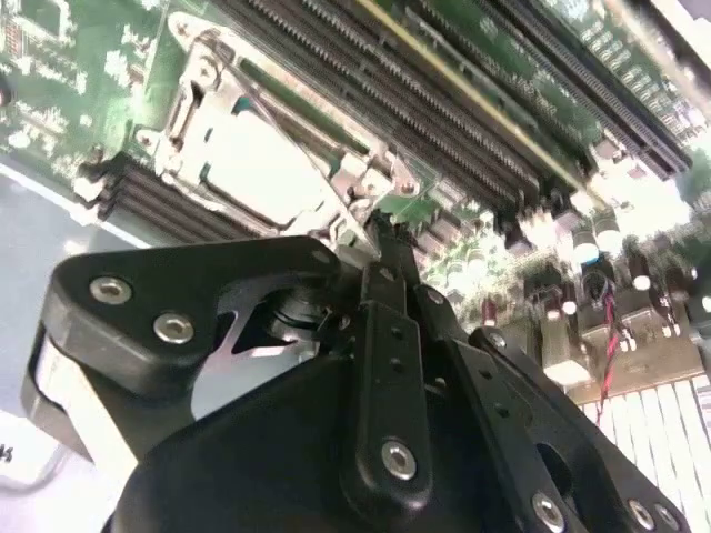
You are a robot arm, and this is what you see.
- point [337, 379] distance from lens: 8.1 centimetres
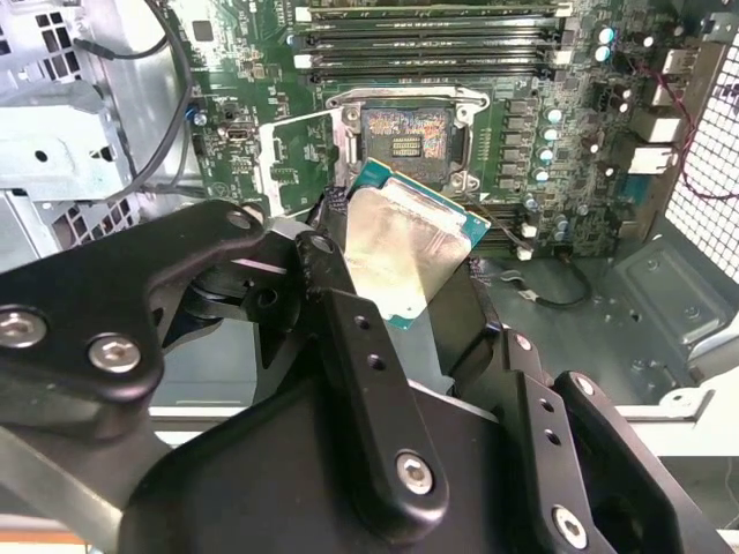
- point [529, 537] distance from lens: 6.4 centimetres
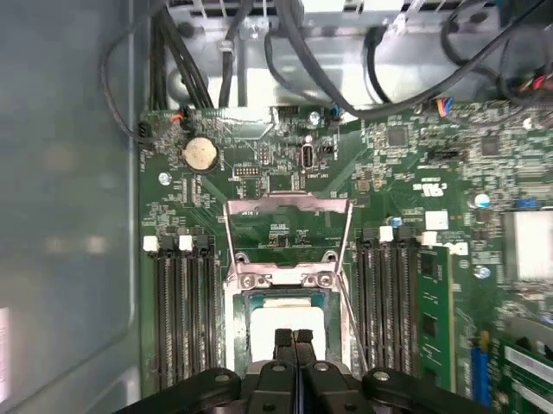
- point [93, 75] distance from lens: 16.8 centimetres
